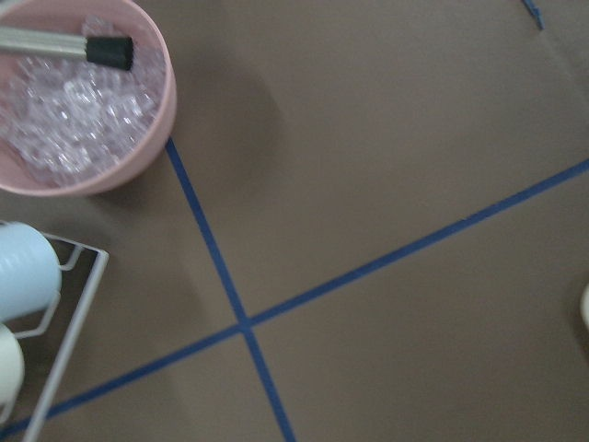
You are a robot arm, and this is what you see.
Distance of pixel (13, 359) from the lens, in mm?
316 mm
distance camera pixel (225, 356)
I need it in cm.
40.8 cm
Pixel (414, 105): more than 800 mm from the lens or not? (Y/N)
N
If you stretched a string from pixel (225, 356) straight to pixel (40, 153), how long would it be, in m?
0.259 m
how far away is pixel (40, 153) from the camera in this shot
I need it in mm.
402 mm
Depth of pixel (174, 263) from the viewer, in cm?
42.5 cm
